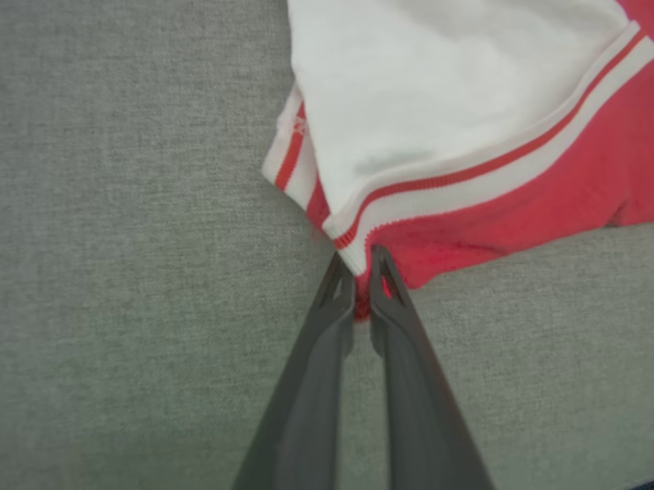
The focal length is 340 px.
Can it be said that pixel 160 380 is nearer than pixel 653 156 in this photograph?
Yes

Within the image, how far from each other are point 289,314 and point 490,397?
74mm

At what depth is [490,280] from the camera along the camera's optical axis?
0.111 metres

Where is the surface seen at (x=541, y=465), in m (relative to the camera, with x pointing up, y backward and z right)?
(-0.079, -0.113, 0.076)

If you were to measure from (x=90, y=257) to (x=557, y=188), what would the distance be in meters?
0.154

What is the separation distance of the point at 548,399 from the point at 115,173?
16.0cm

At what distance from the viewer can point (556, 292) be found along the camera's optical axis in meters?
0.114

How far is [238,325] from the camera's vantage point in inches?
3.98

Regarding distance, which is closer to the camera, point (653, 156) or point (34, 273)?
point (34, 273)

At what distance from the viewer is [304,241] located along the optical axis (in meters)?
0.105

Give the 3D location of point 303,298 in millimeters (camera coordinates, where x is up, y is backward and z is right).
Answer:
(-16, -103, -7)

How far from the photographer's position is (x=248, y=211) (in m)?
0.104

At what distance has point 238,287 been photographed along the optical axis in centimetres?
10.2

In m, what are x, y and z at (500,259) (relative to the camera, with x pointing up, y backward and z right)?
(-0.005, -0.112, 0.061)

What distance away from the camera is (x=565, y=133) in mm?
114

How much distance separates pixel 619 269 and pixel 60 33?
0.211 meters

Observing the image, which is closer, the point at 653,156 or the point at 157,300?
the point at 157,300

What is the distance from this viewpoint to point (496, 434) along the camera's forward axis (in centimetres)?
11.0

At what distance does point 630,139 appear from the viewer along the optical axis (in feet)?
0.394

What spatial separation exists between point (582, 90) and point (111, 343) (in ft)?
0.596

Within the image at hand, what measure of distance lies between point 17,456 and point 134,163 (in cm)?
8.9
